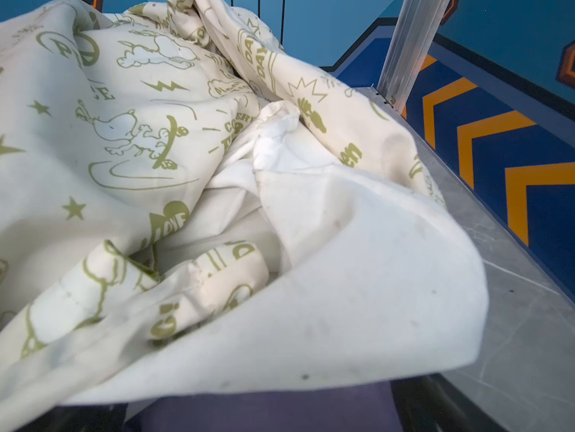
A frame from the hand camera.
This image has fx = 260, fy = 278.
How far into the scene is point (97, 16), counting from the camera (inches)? Close to 6.9 inches.
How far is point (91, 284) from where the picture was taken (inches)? 2.7 inches from the camera.
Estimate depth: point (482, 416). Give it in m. Roughly 0.067 meters from the viewpoint.
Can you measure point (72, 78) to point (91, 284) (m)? Somewhere around 0.103 meters.
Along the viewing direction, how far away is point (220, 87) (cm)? It's about 19.2 centimeters away.
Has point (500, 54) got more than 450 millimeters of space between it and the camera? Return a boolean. false
